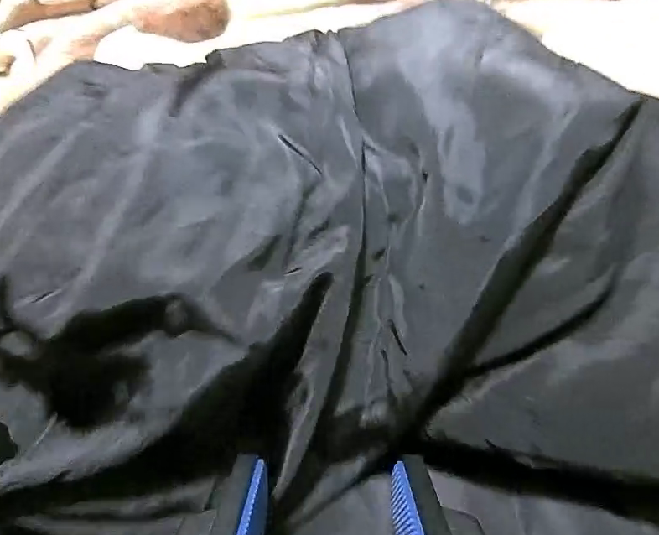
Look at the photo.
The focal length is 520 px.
Estimate the true distance between the spot at x=102, y=376 and the spot at x=168, y=10. -> around 46 cm
Please compare the spot at x=111, y=41 and the spot at x=630, y=280 and say which is nearer to the camera. -> the spot at x=630, y=280
Measure how far the spot at x=68, y=37 and the spot at x=0, y=400 are from each other. -> around 57 cm
What's the depth of the spot at x=68, y=37 in this frame? -> around 54 cm
Find the depth of the spot at x=0, y=400. -> around 14 cm
Which has more distance from the camera: the spot at x=168, y=10 or the spot at x=52, y=407? -> the spot at x=168, y=10
What depth would a depth sensor at the camera report for the spot at x=102, y=376? -> around 14 cm
Work out how far the spot at x=630, y=280 is from the spot at x=52, y=407. -> around 18 cm
